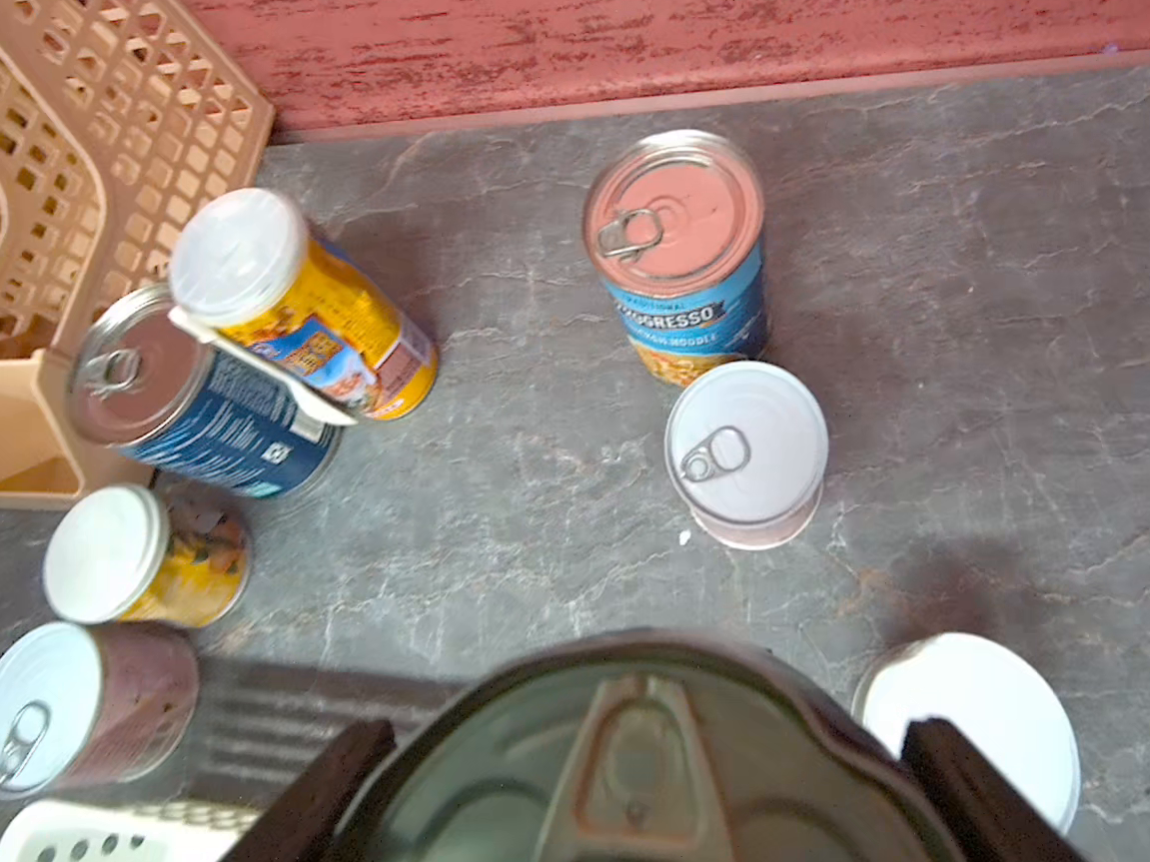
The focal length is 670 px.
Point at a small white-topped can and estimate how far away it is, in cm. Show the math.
Pixel: (743, 424)
Endpoints: (666, 438), (824, 470)
Apparent span = sqrt((824 - 666)^2 + (470 - 438)^2) = 161 px
True span ≈ 7.4 cm
Distance from the camera = focal length * true span / apparent span = 670 * 7.4 / 161 = 30.8 cm
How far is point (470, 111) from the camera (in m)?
0.546
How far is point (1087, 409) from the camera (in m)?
0.346
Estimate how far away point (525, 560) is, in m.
0.380
